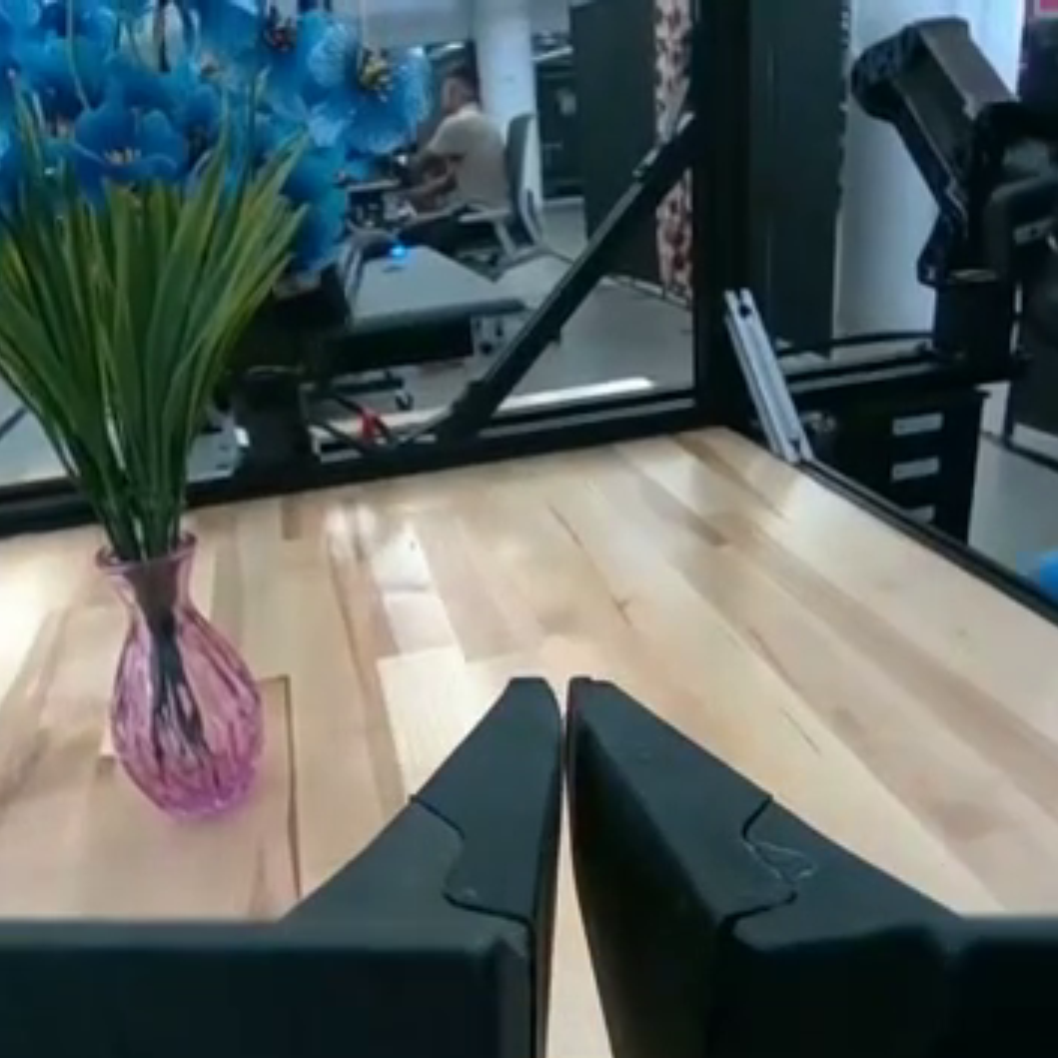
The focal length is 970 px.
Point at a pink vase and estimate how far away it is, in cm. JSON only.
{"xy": [187, 705], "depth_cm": 37.4}
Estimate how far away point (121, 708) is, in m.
0.374
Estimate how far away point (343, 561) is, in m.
0.619
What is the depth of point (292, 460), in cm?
75.0
